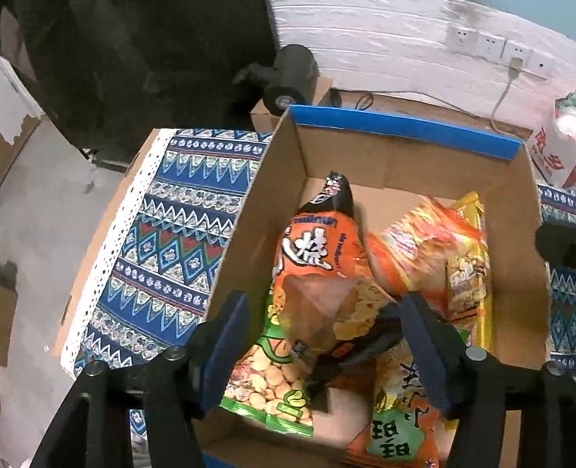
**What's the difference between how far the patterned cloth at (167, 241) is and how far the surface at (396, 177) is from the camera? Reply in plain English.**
Estimated 5.7 cm.

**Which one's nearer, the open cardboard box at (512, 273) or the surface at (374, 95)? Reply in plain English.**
I'd say the open cardboard box at (512, 273).

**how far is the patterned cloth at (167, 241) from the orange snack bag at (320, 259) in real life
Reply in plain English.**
They're about 22.1 cm apart.

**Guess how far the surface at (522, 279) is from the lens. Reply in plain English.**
17.4 cm from the camera.

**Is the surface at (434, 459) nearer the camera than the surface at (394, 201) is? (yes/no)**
yes

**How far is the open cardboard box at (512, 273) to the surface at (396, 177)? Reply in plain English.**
approx 15.9 cm

